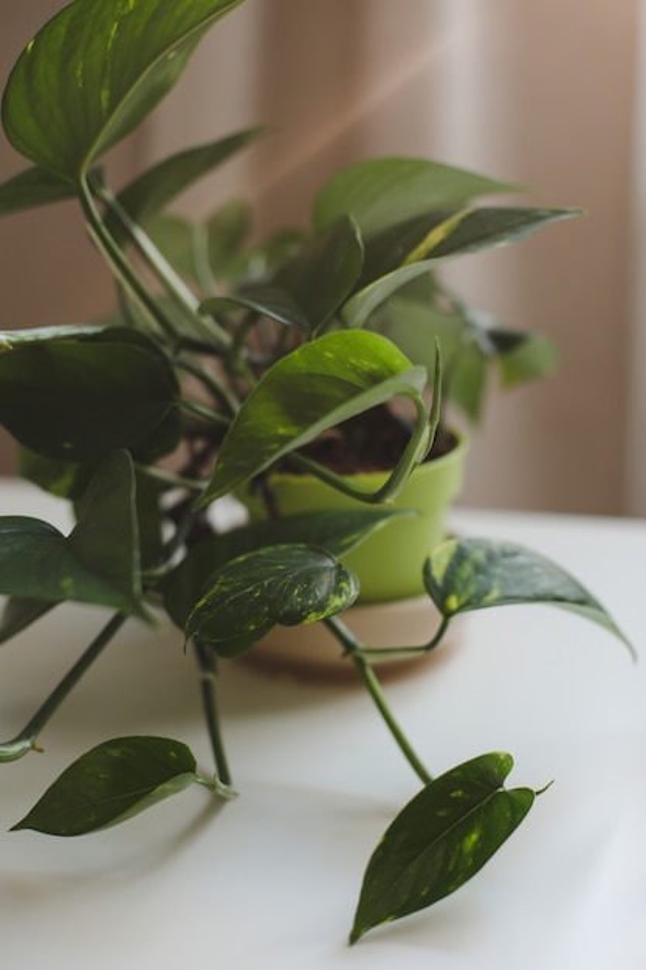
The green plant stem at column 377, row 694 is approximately 0.5 centimeters in width.
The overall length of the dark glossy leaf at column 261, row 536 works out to 11.7 centimeters.
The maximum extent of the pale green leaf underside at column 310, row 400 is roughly 9.3 centimeters.
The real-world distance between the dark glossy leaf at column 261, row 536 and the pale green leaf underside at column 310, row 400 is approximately 15.9 centimeters.
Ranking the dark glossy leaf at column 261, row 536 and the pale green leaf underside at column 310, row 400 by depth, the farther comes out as the dark glossy leaf.
